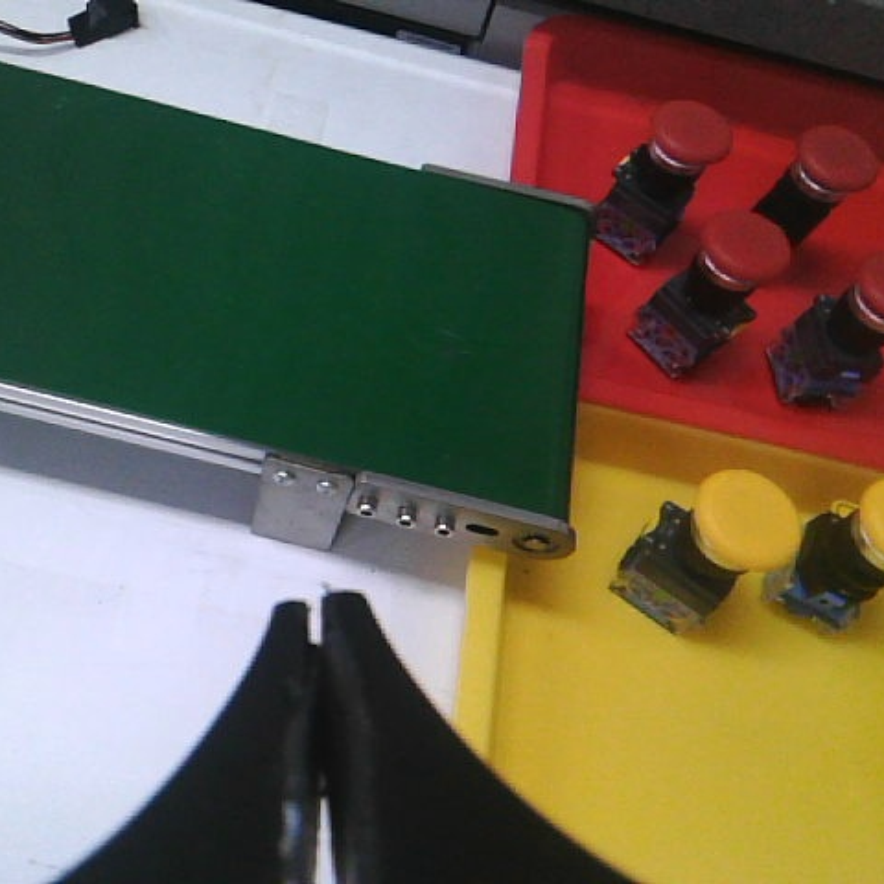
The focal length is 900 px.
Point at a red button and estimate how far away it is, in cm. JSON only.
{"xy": [691, 133], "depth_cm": 41.5}
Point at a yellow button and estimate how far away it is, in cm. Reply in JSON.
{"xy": [744, 516], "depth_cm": 32.0}
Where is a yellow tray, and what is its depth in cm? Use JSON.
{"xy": [728, 754], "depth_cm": 35.4}
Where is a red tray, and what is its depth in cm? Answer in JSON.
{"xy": [597, 78], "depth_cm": 52.7}
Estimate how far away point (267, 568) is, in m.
0.373
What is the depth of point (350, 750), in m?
0.080
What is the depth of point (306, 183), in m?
0.382
